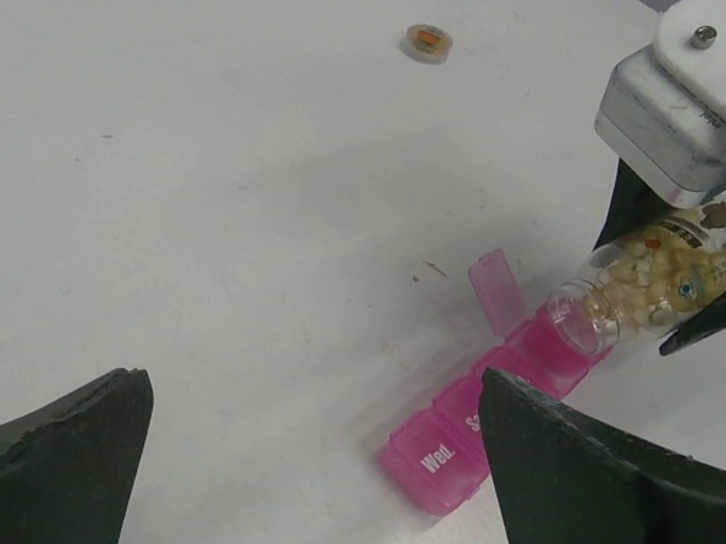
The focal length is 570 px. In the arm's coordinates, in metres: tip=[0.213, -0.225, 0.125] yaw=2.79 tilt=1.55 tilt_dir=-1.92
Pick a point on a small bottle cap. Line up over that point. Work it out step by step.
Small bottle cap: pixel (427, 42)
Spot straight below the gripper: (264, 517)
Error right in the picture ≈ 0.105 m
Error up in the picture ≈ 0.385 m
Picture right, in the arm's axes = (cos(yaw), sin(yaw)) = (cos(2.79), sin(2.79)) = (-0.939, 0.344)
Picture up, in the arm's axes = (-sin(yaw), cos(yaw)) = (-0.344, -0.939)
Move = error right × picture right + error up × picture up = 0.105 × (-0.939, 0.344) + 0.385 × (-0.344, -0.939) = (-0.231, -0.325) m
Goal = tip + move = (0.213, -0.225) + (-0.231, -0.325) = (-0.018, -0.550) m
Length of the move = √((-0.231)² + (-0.325)²) = 0.399 m
Lined up before moving (within 0.02 m)? 0.399 ≥ 0.02, so no
